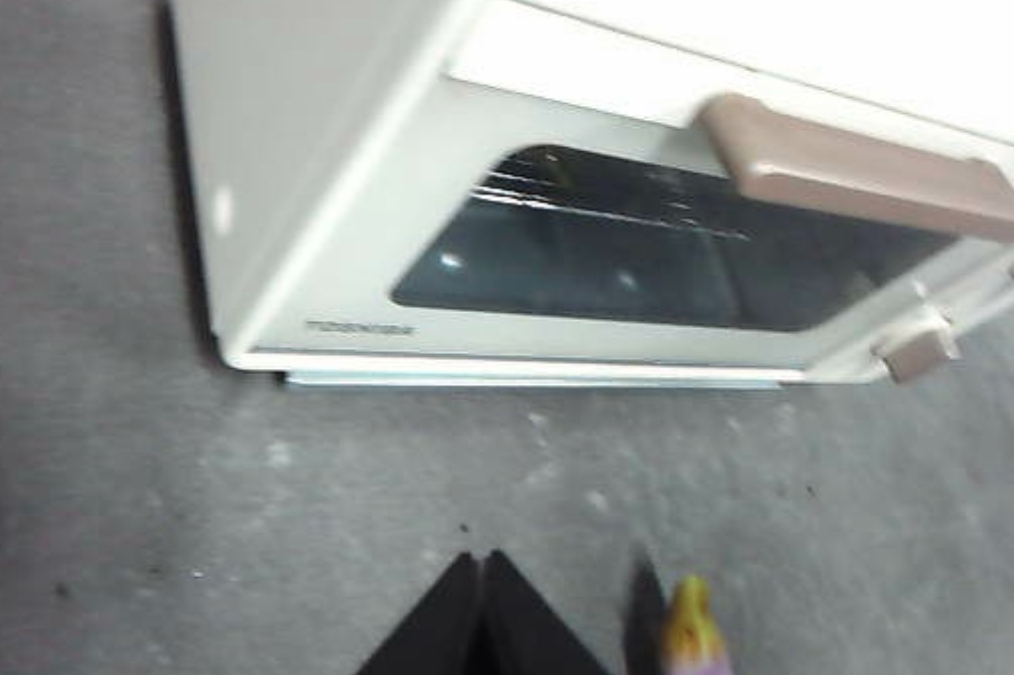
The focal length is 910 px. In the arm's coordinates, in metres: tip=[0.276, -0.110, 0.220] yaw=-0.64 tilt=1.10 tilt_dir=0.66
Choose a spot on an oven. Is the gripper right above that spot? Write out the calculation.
Oven: at (328, 135)
Spot straight below the gripper: below the picture
Error right in the picture: about -0.021 m
Error up in the picture: about 0.140 m
Picture right, in the arm's axes = (cos(yaw), sin(yaw)) = (cos(-0.64), sin(-0.64)) = (0.802, -0.597)
Picture up, in the arm's axes = (-sin(yaw), cos(yaw)) = (0.597, 0.802)
Move = error right * picture right + error up * picture up = -0.021 * (0.802, -0.597) + 0.140 * (0.597, 0.802) = (0.067, 0.125) m
Target = tip + move = (0.276, -0.110) + (0.067, 0.125) = (0.343, 0.015) m
Distance to move = sqrt(0.067^2 + 0.125^2) = 0.142 m
Lined up (within 0.02 m)? 0.142 >= 0.02, so no
